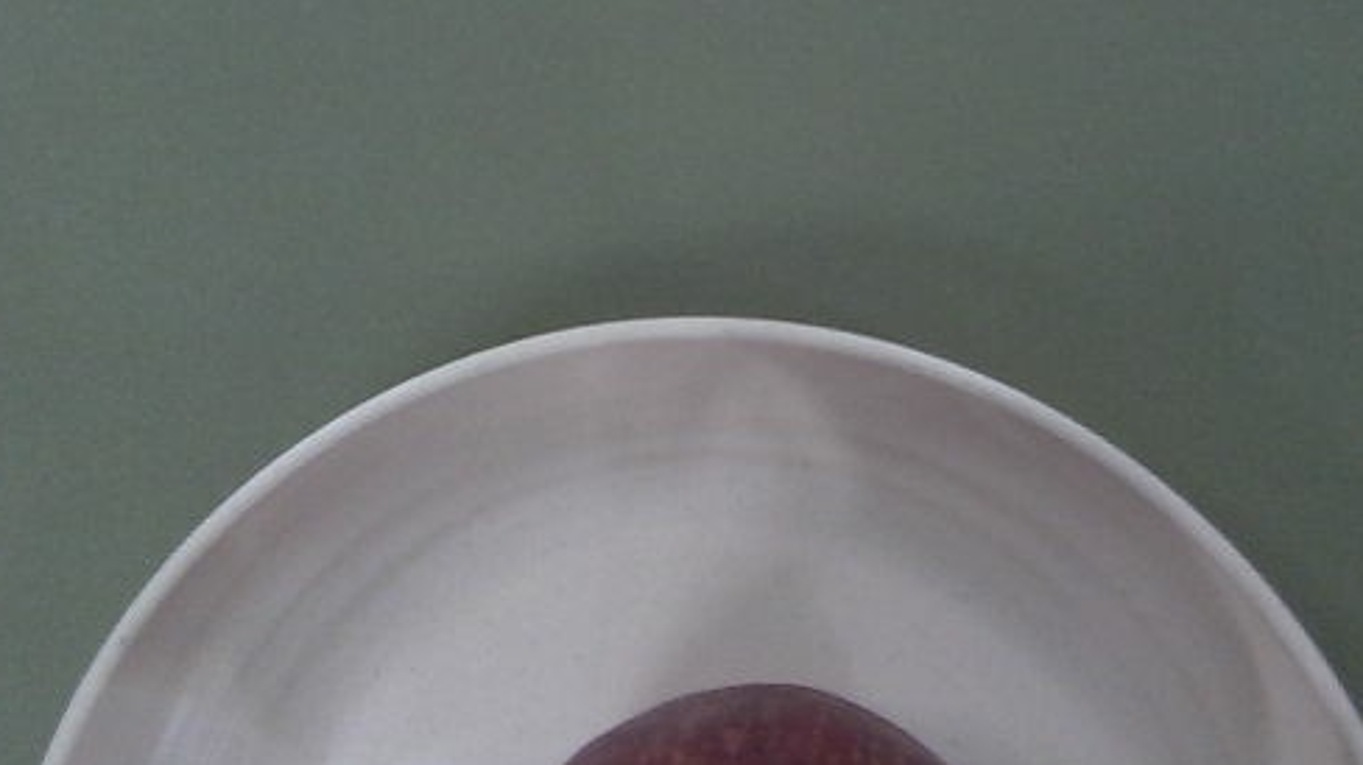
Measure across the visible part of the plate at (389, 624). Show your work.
Real span ≈ 16.9 cm
Edge pixels: (110, 637), (1302, 637)
Span in the image = 1302 − 110 = 1192 px
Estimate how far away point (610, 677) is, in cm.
20.6
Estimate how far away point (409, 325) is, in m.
0.216
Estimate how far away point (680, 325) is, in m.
0.188
